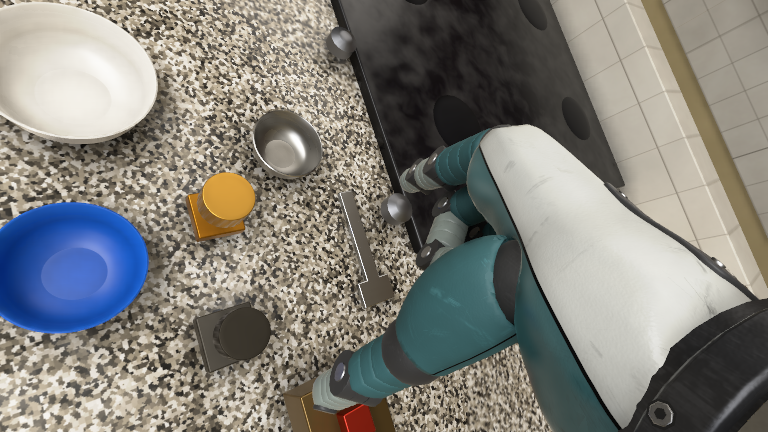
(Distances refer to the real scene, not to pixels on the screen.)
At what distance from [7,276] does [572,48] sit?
1235 mm

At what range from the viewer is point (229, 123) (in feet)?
1.616

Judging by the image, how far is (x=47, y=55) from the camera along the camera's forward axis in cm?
39.2

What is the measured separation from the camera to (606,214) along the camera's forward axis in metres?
0.087

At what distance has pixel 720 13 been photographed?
1552 millimetres

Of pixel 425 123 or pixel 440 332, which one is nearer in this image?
pixel 440 332

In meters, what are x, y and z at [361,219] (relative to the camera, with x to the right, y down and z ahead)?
(-0.032, 0.005, 0.563)

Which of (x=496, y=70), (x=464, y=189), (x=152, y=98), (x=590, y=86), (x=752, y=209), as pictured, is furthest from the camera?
(x=752, y=209)

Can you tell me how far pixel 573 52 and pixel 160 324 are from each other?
115.8 cm

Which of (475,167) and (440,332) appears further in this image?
(475,167)

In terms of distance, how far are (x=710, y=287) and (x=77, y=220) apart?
0.445m

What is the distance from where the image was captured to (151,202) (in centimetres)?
41.8

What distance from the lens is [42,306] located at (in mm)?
337

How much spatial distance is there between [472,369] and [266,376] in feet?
1.042

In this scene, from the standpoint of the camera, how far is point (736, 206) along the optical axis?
1635mm

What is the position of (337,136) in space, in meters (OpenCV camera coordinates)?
(-0.069, -0.118, 0.581)

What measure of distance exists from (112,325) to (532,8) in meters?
1.120

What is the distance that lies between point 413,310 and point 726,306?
68 mm

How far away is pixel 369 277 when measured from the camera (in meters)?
0.533

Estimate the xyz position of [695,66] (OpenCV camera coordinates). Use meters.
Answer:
(1.305, -0.626, 1.640)

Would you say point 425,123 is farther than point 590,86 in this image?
No

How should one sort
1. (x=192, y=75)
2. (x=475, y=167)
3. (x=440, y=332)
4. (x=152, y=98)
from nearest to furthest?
(x=440, y=332)
(x=475, y=167)
(x=152, y=98)
(x=192, y=75)

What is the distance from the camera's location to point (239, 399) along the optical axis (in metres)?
0.412
